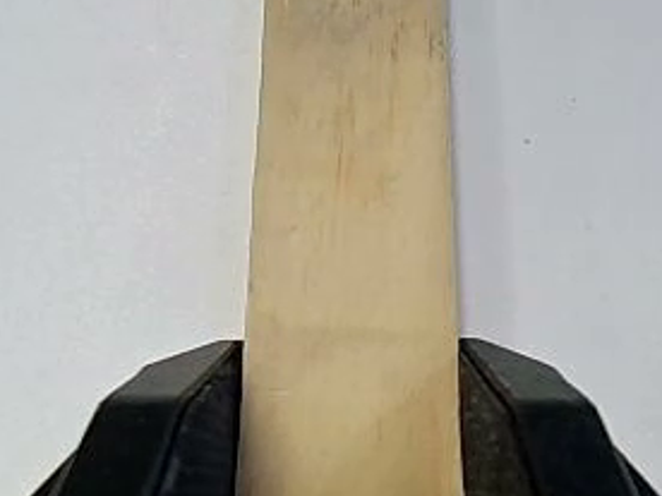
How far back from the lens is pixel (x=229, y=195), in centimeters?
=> 11.8 cm
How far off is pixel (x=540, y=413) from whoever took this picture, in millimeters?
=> 69 mm
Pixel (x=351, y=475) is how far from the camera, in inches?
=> 3.3 in
